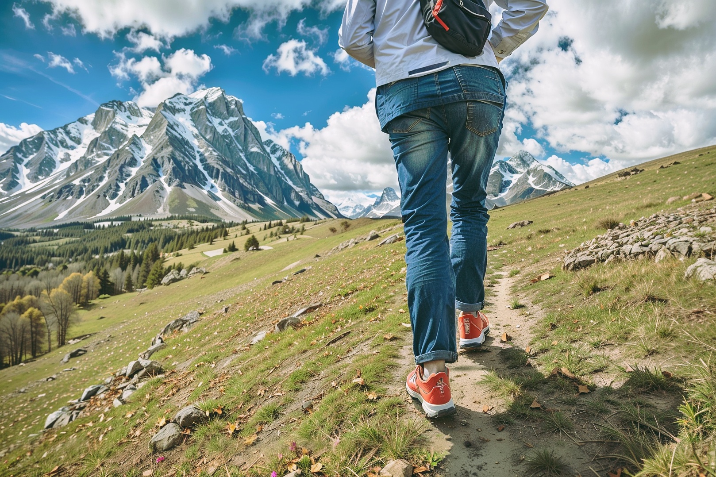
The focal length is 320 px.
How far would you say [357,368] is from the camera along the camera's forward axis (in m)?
4.12

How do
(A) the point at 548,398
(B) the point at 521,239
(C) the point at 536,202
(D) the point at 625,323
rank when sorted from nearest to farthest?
(A) the point at 548,398 < (D) the point at 625,323 < (B) the point at 521,239 < (C) the point at 536,202

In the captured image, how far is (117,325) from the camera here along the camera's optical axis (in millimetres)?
49281

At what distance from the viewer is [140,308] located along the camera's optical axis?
55094 millimetres

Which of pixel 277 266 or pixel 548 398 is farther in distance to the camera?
pixel 277 266

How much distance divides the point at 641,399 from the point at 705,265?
2600 millimetres

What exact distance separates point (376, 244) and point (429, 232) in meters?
29.2

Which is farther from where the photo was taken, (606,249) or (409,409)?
(606,249)

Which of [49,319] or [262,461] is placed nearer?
[262,461]

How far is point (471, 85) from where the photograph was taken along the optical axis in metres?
2.84

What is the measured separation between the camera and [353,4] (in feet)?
10.4

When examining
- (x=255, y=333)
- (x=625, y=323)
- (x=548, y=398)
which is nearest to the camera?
(x=548, y=398)

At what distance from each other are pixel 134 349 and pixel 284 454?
2873cm

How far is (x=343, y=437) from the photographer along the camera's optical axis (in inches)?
110

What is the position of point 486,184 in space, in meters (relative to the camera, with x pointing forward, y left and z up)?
(3.62, -1.46, 0.62)

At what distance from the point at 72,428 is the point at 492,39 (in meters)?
12.5

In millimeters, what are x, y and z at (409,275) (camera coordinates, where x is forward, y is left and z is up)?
(2801, -453, -325)

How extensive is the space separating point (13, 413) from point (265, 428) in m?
33.7

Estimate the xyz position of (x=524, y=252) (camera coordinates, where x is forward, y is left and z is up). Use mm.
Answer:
(11898, -6206, -521)

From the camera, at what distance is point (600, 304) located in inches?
169

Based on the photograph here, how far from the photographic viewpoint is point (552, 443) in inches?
90.7

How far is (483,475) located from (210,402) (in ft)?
12.8

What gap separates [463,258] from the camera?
3.55 meters
